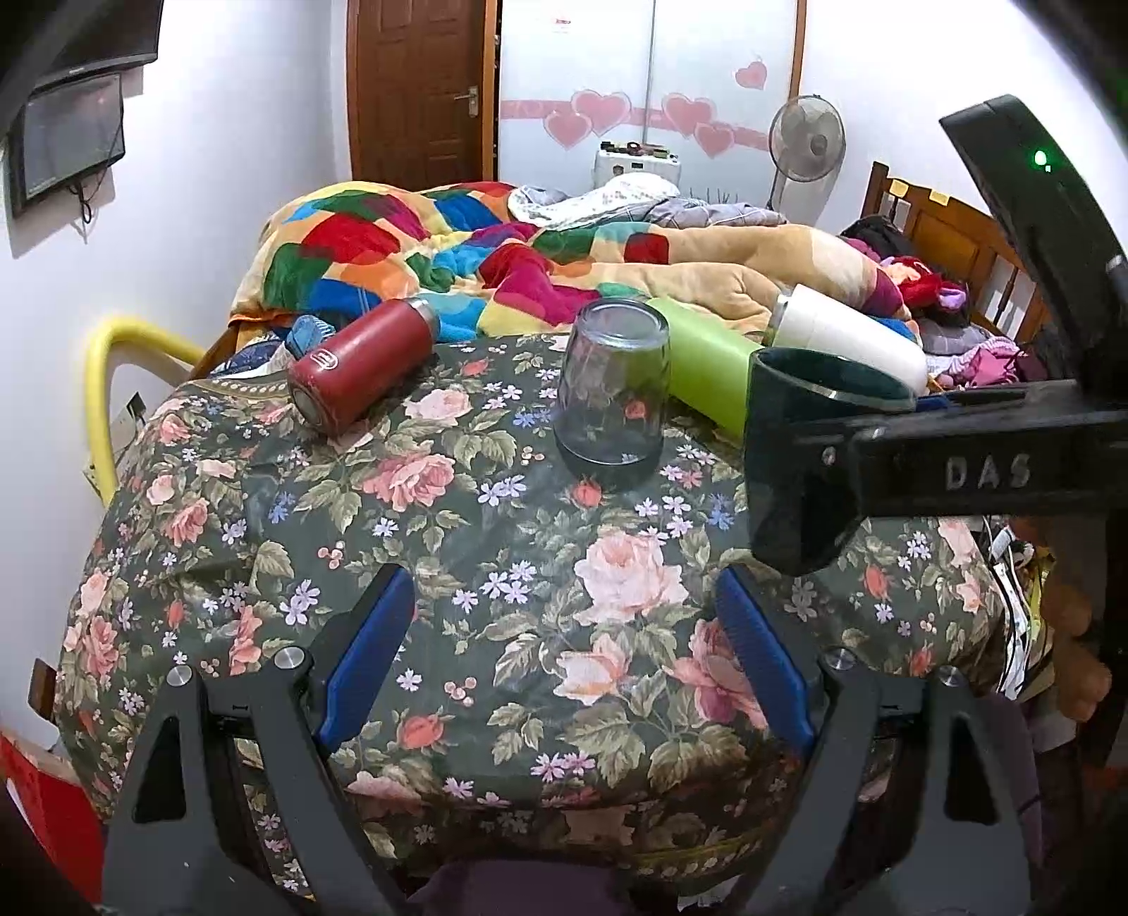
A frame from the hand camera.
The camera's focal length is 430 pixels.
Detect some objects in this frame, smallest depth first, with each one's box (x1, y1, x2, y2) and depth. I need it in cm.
clear glass cup: [553, 298, 670, 480]; 23.3 cm
red thermos bottle: [288, 297, 439, 437]; 24.9 cm
yellow foam tube: [649, 297, 761, 440]; 26.4 cm
white bottle: [764, 285, 928, 395]; 27.7 cm
colorful patchwork blanket: [231, 182, 901, 342]; 56.3 cm
electric fan: [768, 95, 845, 208]; 119.0 cm

